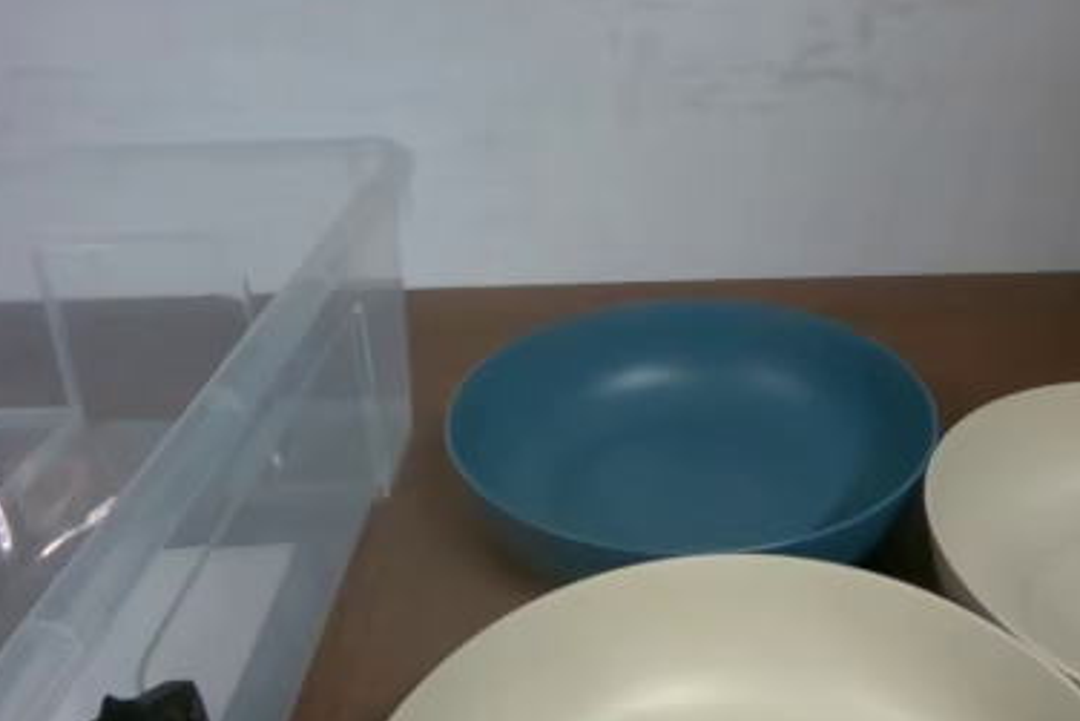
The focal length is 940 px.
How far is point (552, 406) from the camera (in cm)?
44.0
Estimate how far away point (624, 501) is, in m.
0.406
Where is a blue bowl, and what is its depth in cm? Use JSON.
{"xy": [685, 426], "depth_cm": 45.8}
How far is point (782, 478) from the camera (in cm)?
41.8
